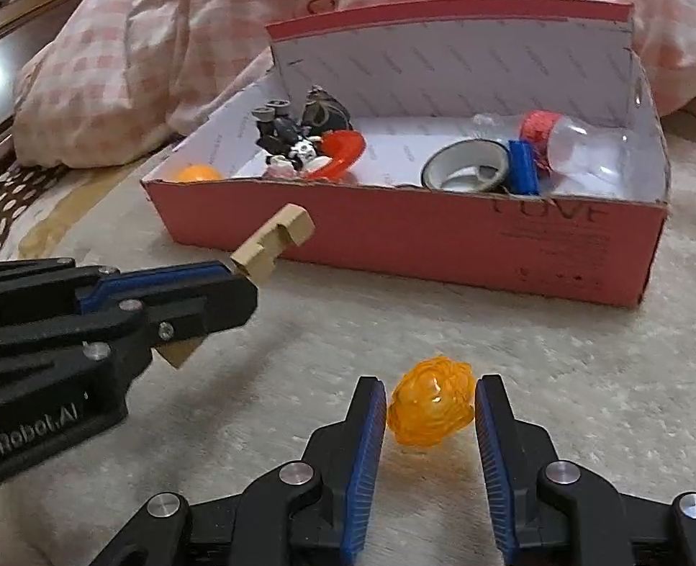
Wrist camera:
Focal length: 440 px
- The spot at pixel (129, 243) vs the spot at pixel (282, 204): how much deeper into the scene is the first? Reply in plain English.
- I'd say 92 mm.
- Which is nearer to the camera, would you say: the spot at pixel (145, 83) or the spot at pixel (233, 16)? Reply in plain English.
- The spot at pixel (233, 16) is closer.
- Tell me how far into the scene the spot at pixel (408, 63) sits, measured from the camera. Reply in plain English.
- 290 mm or so.
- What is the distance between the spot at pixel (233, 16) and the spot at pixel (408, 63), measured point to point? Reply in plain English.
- ~174 mm
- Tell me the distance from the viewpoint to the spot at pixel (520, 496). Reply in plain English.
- Depth: 67 mm.
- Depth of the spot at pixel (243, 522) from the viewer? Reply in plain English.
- That's 66 mm.
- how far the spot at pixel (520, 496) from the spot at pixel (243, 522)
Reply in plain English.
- Somewhere around 48 mm.
